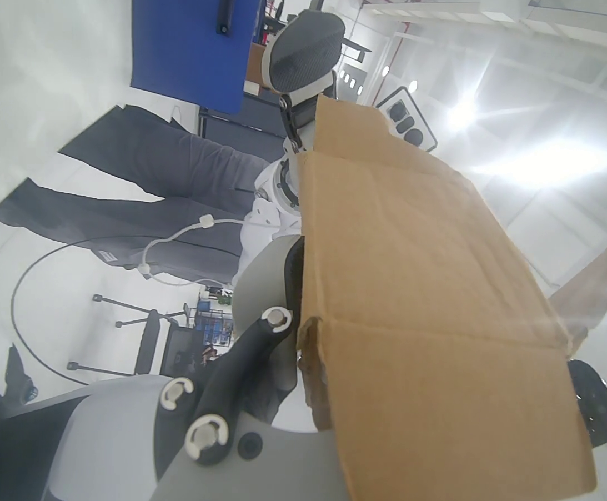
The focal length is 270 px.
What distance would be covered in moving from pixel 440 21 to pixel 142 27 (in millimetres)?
7846

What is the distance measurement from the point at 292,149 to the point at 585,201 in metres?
5.050

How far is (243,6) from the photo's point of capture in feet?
1.480

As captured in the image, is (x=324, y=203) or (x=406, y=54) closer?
(x=324, y=203)

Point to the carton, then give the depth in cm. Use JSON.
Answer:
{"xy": [420, 314], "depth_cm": 7.3}

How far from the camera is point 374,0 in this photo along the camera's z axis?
235.89 inches

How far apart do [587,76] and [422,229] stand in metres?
5.987

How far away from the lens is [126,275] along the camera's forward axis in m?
2.268

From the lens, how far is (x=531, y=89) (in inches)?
165.34

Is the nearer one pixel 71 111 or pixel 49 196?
pixel 71 111

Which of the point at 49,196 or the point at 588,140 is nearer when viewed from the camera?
the point at 49,196

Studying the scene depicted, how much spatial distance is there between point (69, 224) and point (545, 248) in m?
5.091

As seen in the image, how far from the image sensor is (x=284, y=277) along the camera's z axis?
100mm

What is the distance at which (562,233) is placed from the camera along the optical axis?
350.5 cm

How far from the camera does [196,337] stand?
2.707 metres

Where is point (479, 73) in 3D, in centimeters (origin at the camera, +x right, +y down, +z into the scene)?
(340.0, -344.0, 495.7)

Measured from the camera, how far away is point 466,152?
5141mm

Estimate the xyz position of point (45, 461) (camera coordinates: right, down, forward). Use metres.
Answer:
(-0.383, 0.310, 0.349)
